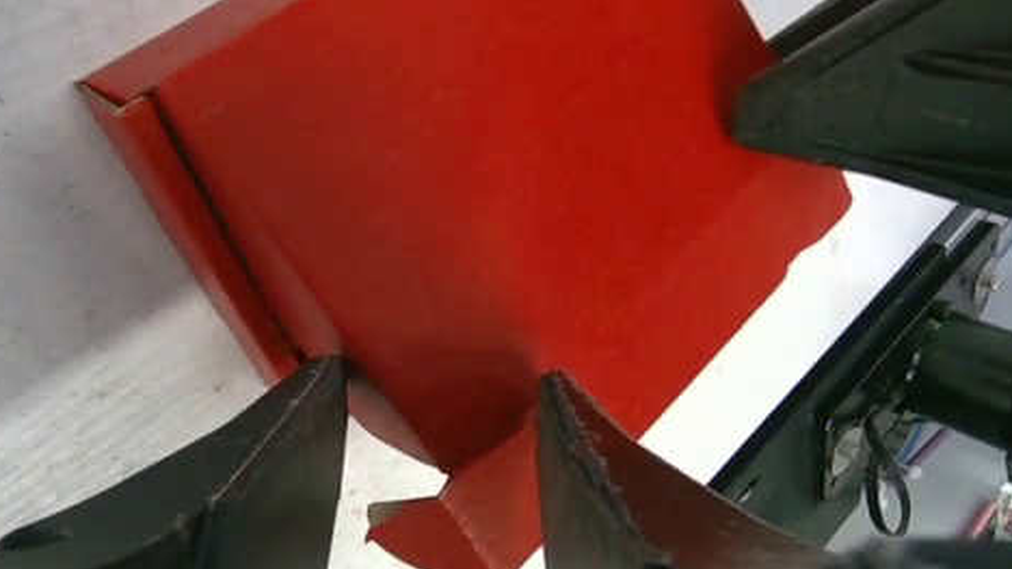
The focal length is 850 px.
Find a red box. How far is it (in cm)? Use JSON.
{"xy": [435, 156], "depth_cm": 14.7}
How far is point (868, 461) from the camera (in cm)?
48.0
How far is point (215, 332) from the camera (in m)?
0.178
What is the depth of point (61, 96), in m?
0.144
